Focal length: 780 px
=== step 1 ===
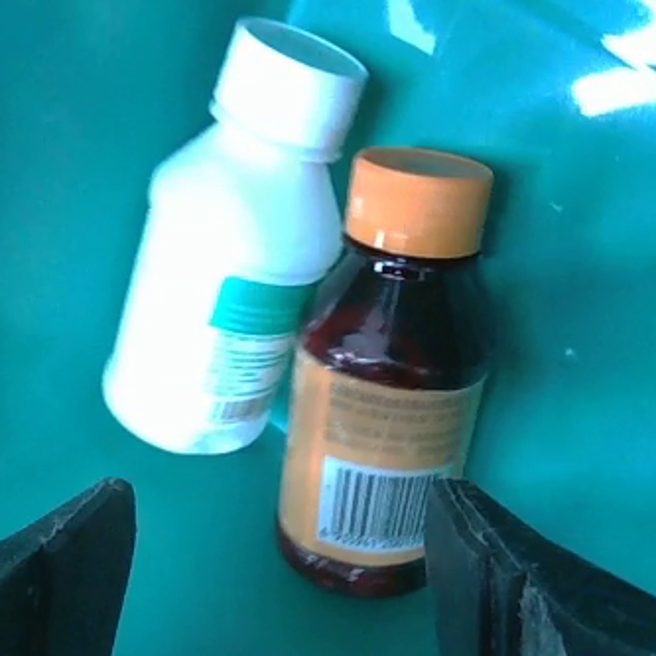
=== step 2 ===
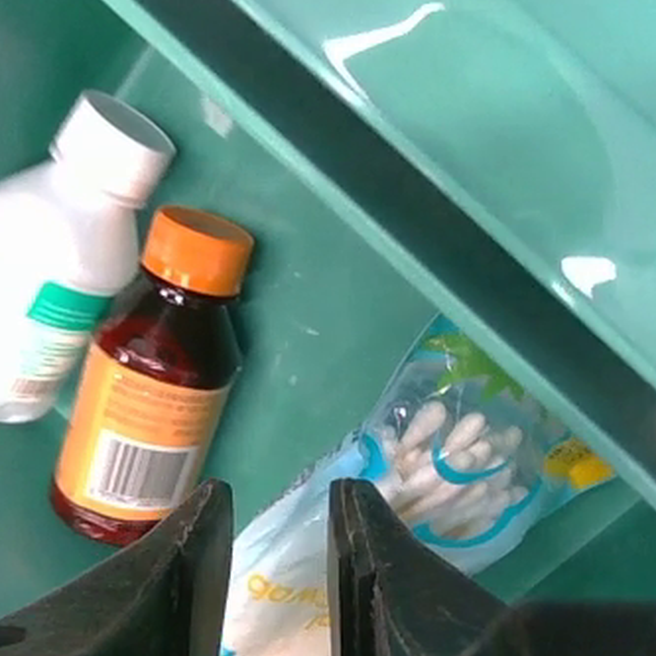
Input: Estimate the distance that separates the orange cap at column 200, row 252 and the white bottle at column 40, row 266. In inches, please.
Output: 1.8 in
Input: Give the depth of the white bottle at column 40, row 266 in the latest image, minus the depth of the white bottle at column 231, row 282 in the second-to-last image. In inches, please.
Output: 1.7 in
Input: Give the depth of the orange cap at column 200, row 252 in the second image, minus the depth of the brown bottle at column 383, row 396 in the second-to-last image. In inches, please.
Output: 1.8 in
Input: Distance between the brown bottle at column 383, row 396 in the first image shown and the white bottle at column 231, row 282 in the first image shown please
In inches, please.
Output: 1.7 in
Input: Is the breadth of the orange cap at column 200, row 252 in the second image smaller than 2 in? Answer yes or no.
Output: Yes
